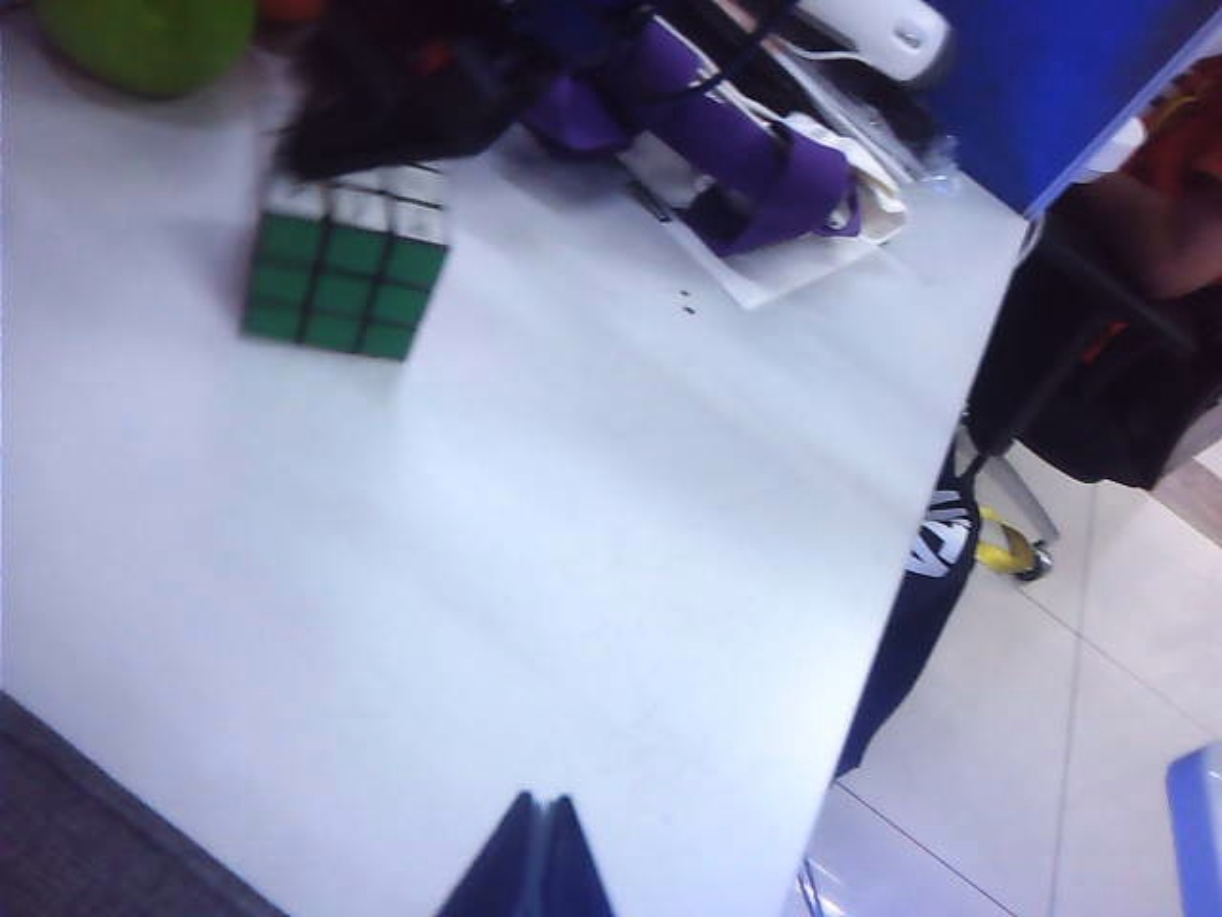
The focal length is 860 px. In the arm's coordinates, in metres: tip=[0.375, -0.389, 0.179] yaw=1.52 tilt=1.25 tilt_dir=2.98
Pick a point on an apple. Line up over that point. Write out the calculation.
Apple: pixel (163, 48)
Spot straight below the gripper: below the image
Offset right in the image ≈ -0.140 m
Offset up in the image ≈ 0.283 m
Image right, in the arm's axes = (cos(yaw), sin(yaw)) = (cos(1.52), sin(1.52)) = (0.051, 0.999)
Image up, in the arm's axes = (-sin(yaw), cos(yaw)) = (-0.999, 0.051)
Move = offset right × image right + offset up × image up = -0.140 × (0.051, 0.999) + 0.283 × (-0.999, 0.051) = (-0.290, -0.125) m
Goal = tip + move = (0.375, -0.389) + (-0.290, -0.125) = (0.085, -0.514) m
Distance to move = √((-0.290)² + (-0.125)²) = 0.316 m
Lined up already (within 0.02 m)? 0.316 ≥ 0.02, so no
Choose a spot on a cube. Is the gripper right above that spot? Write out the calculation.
Cube: pixel (350, 249)
Spot straight below the gripper: below the image
Offset right in the image ≈ -0.054 m
Offset up in the image ≈ 0.192 m
Image right, in the arm's axes = (cos(yaw), sin(yaw)) = (cos(1.52), sin(1.52)) = (0.051, 0.999)
Image up, in the arm's axes = (-sin(yaw), cos(yaw)) = (-0.999, 0.051)
Move = offset right × image right + offset up × image up = -0.054 × (0.051, 0.999) + 0.192 × (-0.999, 0.051) = (-0.195, -0.044) m
Goal = tip + move = (0.375, -0.389) + (-0.195, -0.044) = (0.180, -0.433) m
Distance to move = √((-0.195)² + (-0.044)²) = 0.200 m
Lined up (within 0.02 m)? 0.200 ≥ 0.02, so no
